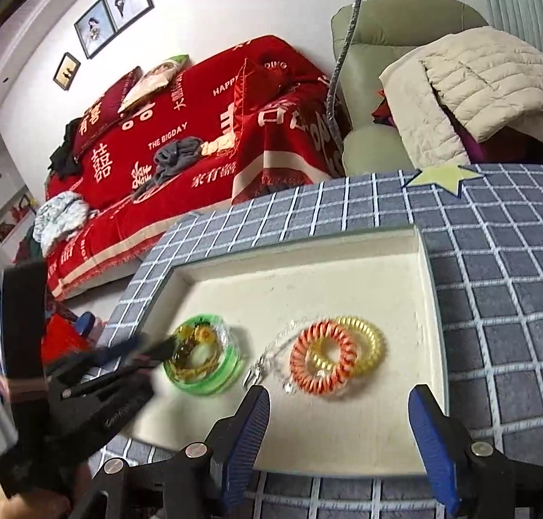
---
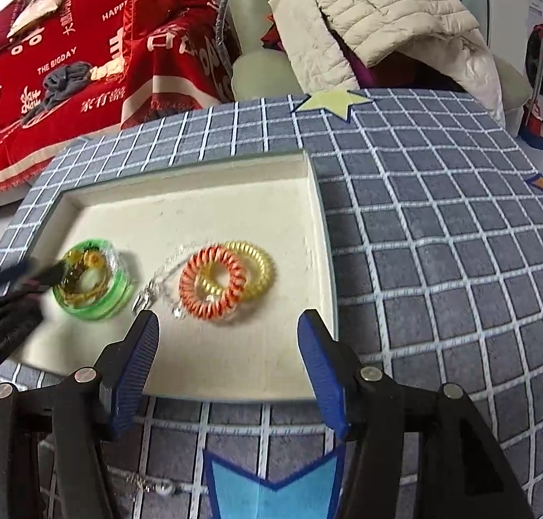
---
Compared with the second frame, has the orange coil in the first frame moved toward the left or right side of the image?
right
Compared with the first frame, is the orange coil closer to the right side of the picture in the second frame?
no
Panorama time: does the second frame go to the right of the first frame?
yes
